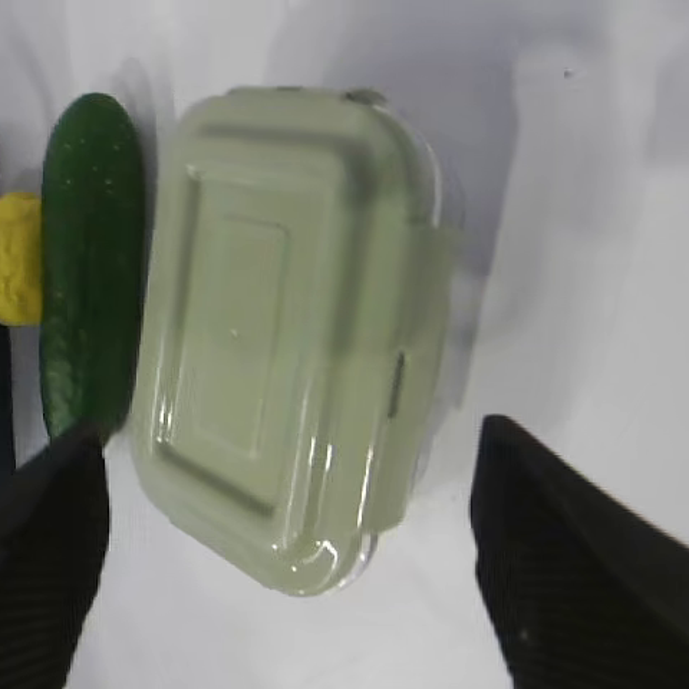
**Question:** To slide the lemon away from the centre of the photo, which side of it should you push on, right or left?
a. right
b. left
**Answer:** a

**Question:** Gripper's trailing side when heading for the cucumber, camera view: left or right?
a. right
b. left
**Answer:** a

